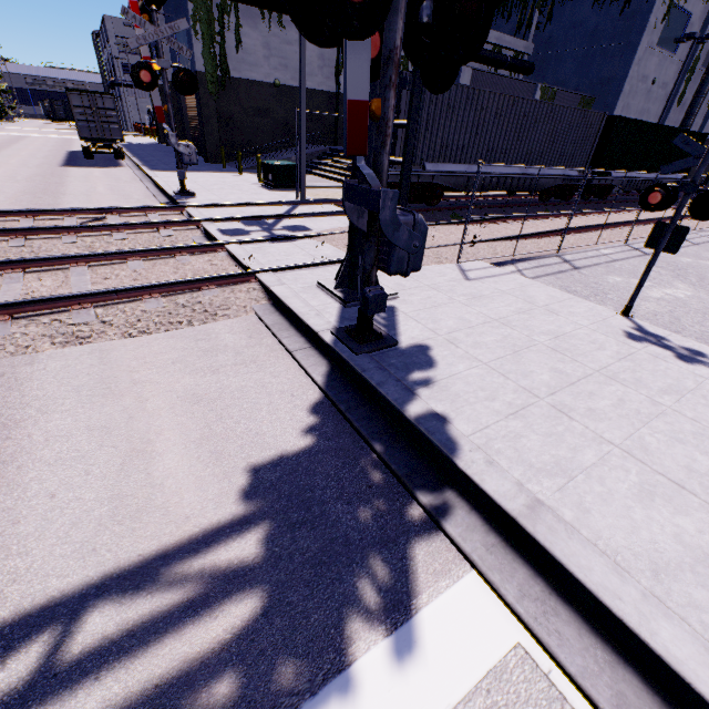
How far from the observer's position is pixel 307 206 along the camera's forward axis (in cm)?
1314

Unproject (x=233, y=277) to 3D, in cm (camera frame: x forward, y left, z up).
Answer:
(653, 223, 142)

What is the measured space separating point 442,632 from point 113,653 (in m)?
1.99

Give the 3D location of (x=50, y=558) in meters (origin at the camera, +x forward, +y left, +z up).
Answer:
(2.48, 2.13, -1.43)

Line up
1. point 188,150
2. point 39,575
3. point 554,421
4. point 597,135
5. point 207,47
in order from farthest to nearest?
1. point 207,47
2. point 597,135
3. point 188,150
4. point 554,421
5. point 39,575

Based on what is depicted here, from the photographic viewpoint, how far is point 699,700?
1.91 metres

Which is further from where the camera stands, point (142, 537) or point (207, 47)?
point (207, 47)

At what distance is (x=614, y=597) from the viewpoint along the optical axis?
89.1 inches

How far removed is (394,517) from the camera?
9.66 ft

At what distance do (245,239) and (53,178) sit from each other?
14045mm

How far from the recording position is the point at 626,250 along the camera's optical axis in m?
11.4

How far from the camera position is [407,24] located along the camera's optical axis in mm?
3484

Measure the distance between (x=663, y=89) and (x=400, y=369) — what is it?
45.4m

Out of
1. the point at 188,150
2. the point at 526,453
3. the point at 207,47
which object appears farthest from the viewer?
the point at 207,47

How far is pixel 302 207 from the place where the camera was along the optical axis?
42.3 feet

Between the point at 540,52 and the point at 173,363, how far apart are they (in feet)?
145

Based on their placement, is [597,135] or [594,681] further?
[597,135]

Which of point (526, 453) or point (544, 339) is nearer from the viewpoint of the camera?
point (526, 453)

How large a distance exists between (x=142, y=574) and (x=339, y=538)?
1384mm

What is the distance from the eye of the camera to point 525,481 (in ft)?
9.96

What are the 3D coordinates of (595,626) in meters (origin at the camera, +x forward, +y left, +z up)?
(2.31, -1.57, -1.77)

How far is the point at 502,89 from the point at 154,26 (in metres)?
22.9

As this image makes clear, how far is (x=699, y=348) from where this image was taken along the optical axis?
17.9 ft
